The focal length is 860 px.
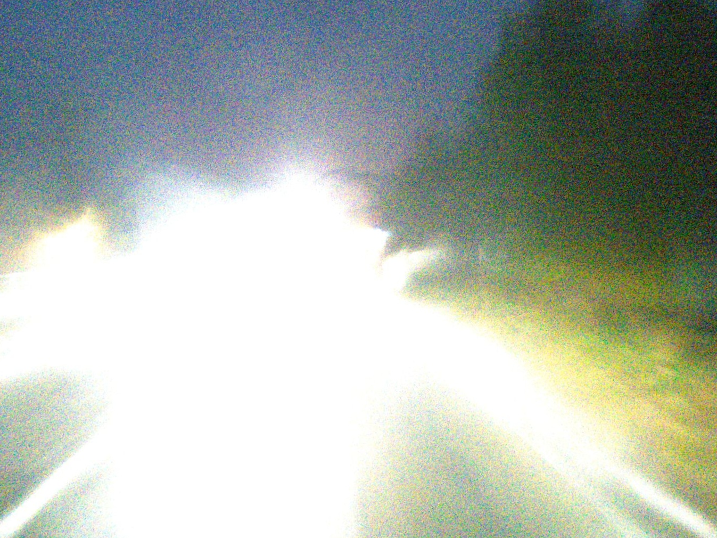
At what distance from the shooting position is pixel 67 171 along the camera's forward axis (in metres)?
26.7

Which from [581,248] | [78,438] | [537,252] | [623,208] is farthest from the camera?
[537,252]

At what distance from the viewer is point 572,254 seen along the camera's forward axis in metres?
19.7

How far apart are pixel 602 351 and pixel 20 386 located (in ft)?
21.3

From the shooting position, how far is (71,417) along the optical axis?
24.5ft

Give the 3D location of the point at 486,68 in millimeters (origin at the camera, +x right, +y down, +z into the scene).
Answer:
(3258, -4866, 21796)

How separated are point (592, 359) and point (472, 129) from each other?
20.6 metres

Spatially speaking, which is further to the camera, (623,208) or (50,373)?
(623,208)

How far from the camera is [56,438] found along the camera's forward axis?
673 cm

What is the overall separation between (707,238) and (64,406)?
8998 millimetres

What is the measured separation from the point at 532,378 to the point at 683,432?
3.06m

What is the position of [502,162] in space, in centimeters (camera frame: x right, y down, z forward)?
(378, -267, 2253)

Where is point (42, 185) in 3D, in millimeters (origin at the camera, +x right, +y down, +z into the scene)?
(-9838, -2478, 26577)

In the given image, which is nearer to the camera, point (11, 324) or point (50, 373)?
point (50, 373)

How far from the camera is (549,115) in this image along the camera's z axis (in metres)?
19.2

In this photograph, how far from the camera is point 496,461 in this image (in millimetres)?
6268

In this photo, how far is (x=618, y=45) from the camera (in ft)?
55.1

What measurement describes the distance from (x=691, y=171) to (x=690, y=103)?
4.14 feet

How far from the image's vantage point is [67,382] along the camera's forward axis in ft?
31.3

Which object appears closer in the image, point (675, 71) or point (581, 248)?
point (675, 71)

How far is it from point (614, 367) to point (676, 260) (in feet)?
18.7

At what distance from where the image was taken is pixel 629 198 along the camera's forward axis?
50.6 feet

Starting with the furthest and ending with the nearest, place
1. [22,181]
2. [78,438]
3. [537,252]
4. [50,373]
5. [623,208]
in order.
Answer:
[22,181] > [537,252] > [623,208] > [50,373] > [78,438]
